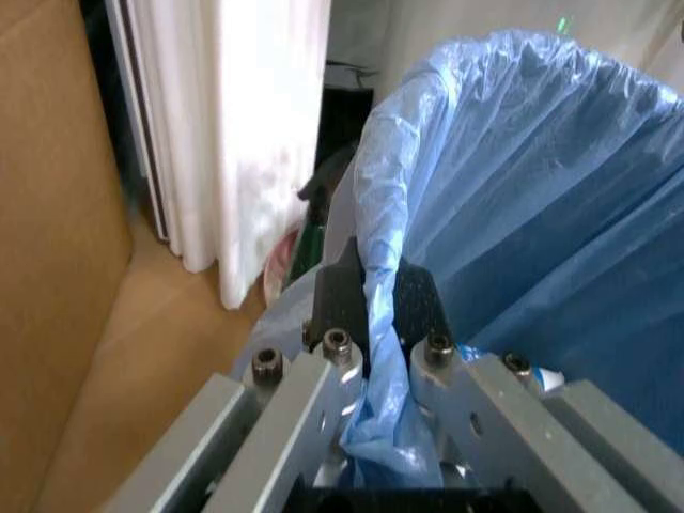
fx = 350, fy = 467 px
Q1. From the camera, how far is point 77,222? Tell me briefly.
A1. From the lens, point 77,222 is about 38.2cm away.

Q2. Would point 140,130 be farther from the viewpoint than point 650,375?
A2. Yes.

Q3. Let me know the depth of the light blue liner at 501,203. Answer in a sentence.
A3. The estimated depth of the light blue liner at 501,203 from the camera is 19.7cm.

